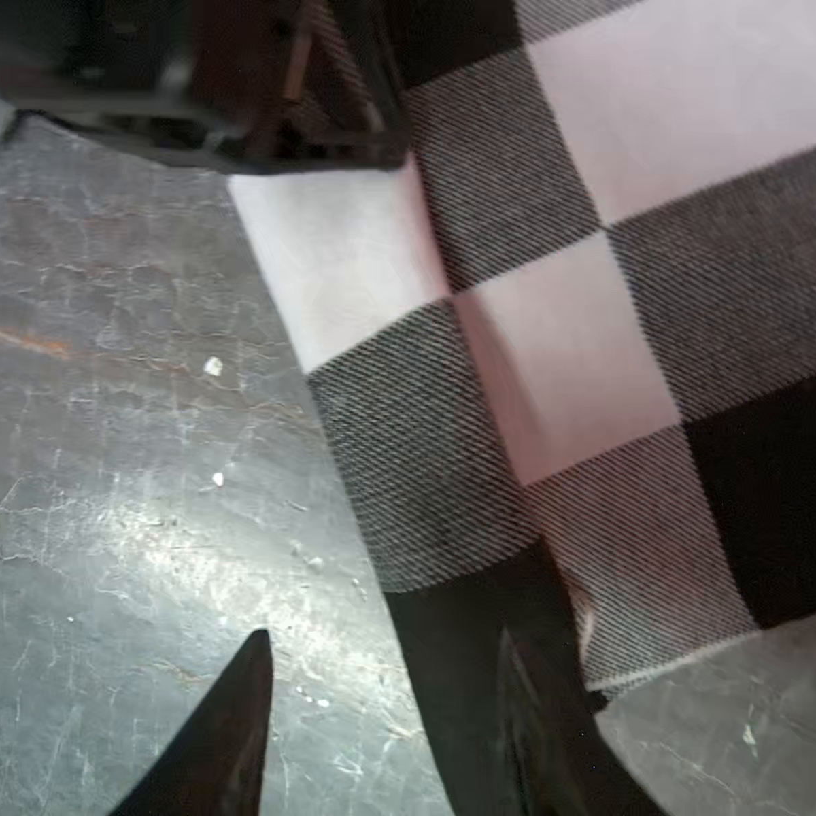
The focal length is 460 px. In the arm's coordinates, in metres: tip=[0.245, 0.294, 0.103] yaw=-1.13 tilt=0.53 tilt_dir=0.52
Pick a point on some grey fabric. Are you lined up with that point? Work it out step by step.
Grey fabric: at (436, 497)
Going straight down, the gripper lands at: (390, 568)
Offset right in the image: about 0.015 m
Offset up in the image: about 0.024 m
Image right, in the arm's axes = (cos(yaw), sin(yaw)) = (cos(-1.13), sin(-1.13)) = (0.427, -0.904)
Image up, in the arm's axes = (-sin(yaw), cos(yaw)) = (0.904, 0.427)
Move = offset right * image right + offset up * image up = 0.015 * (0.427, -0.904) + 0.024 * (0.904, 0.427) = (0.028, -0.003) m
New position = tip + move = (0.245, 0.294) + (0.028, -0.003) = (0.273, 0.291) m
Length of the move = sqrt(0.028^2 + (-0.003)^2) = 0.028 m
Lined up (within 0.02 m)? 0.028 >= 0.02, so no
